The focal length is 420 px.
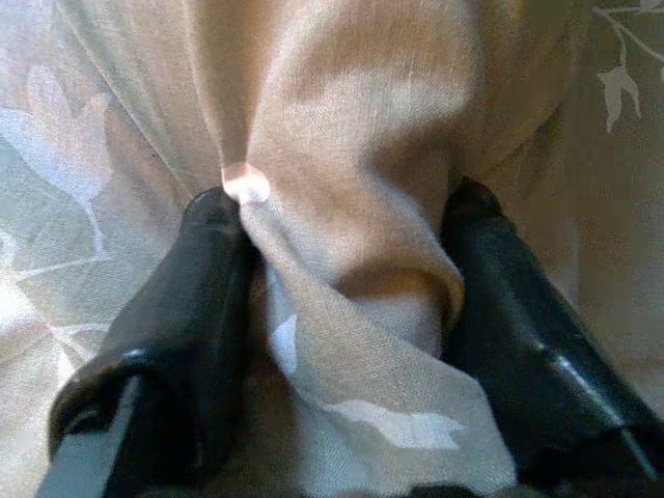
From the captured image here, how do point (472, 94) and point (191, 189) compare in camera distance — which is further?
point (191, 189)

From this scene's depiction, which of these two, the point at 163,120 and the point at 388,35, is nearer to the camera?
the point at 388,35

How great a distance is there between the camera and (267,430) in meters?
0.063

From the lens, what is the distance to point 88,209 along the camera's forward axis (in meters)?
0.084

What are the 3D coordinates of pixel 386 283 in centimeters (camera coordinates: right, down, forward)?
(0.8, 0.6, 6.3)

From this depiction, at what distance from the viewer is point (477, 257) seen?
6.2cm

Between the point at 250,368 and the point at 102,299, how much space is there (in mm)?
36

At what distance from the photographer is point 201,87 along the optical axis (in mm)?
70

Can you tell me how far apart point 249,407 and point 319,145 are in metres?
0.041

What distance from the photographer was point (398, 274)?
2.45 inches

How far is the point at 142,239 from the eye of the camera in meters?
0.085

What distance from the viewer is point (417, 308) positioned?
0.062 meters

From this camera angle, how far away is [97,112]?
0.276 feet

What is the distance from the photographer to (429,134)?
6.0 cm

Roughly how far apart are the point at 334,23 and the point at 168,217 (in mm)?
52

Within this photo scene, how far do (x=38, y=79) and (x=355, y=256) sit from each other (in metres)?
0.074

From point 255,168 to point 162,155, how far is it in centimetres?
2.9

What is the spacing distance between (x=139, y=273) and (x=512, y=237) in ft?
0.225

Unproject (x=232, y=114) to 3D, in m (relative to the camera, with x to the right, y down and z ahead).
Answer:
(-0.017, -0.023, 0.071)

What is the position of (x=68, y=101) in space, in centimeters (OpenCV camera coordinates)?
(-5.3, -2.9, 8.4)
